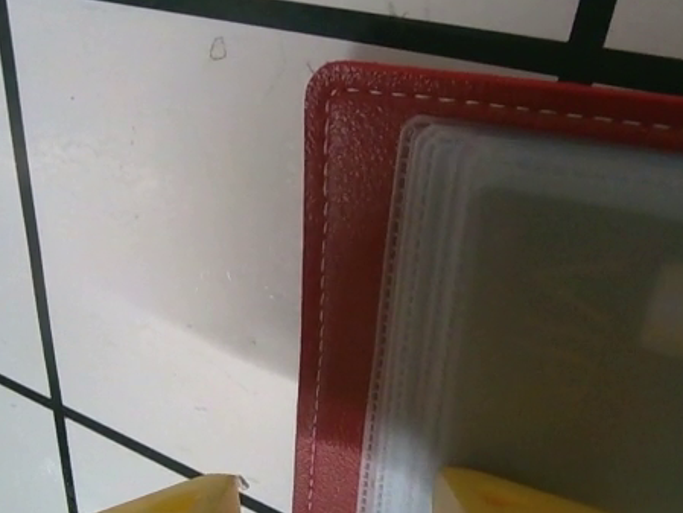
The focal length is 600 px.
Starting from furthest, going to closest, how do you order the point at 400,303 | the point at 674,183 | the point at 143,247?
the point at 143,247 > the point at 400,303 > the point at 674,183

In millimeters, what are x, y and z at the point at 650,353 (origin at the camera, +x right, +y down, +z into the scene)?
(37, 12, 73)

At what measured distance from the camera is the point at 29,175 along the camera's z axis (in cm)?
12.2

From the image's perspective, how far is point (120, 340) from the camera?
0.423ft

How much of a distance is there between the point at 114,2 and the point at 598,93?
0.07m

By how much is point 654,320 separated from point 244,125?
0.06 m

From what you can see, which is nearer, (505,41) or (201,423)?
(505,41)

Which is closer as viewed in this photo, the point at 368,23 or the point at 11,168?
the point at 368,23

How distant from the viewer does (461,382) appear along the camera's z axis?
3.36 inches

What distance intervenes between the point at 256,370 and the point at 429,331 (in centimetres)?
4.2

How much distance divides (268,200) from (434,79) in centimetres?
3.5

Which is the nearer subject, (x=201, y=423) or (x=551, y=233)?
(x=551, y=233)

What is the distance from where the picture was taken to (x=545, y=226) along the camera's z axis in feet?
0.24

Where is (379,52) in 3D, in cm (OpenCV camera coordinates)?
(0.5, -2.8, 8.3)

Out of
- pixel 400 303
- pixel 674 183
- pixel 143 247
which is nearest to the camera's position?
pixel 674 183

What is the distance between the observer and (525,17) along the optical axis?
7.4 cm

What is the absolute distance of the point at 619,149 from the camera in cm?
7.1

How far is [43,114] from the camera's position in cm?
11.4

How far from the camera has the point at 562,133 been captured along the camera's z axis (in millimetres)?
73

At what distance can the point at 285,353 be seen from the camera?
0.11 m

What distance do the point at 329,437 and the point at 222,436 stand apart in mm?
32

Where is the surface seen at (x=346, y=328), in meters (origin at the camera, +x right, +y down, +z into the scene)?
(0.001, 0.011, 0.095)

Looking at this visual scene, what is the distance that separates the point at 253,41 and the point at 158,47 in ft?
0.06
